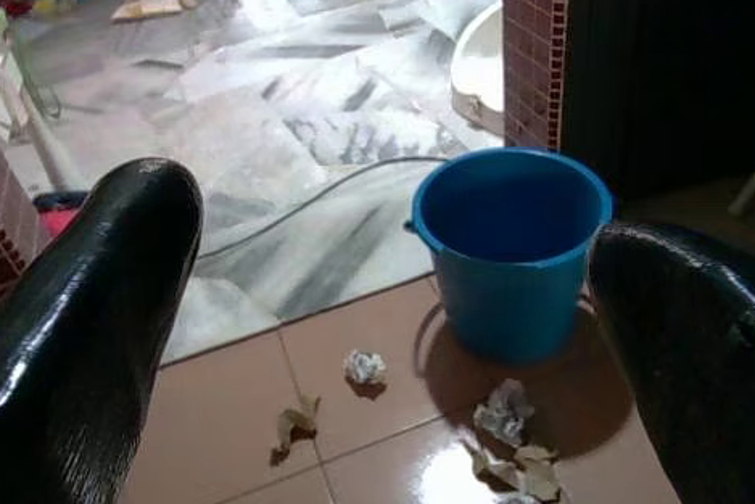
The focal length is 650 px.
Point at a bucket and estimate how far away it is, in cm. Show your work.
Location: (536, 194)
Edges: (465, 344), (532, 149)
Size in pixels = sqrt((532 - 465)^2 + (344 - 149)^2) = 206 px
Physical size: about 32.3 cm
Distance from the camera = focal length * physical size / size in pixels = 650 * 32.3 / 206 = 101.9 cm
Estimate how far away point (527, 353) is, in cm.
99.9
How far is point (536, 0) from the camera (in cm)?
104.6
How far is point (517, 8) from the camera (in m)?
1.116
